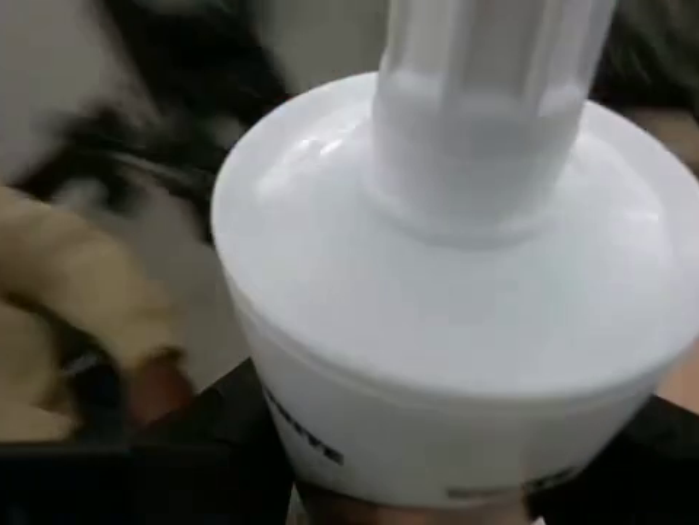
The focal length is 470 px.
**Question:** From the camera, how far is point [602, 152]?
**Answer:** I'd estimate 0.061 m.

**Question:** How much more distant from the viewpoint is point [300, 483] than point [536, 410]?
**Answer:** About 0.027 m further away.

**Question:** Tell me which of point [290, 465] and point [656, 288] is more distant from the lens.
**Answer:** point [290, 465]

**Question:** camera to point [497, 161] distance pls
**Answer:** Approximately 0.049 m.

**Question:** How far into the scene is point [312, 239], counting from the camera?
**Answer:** About 0.054 m from the camera.

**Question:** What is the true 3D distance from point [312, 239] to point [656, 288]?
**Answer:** Straight line: 0.038 m.

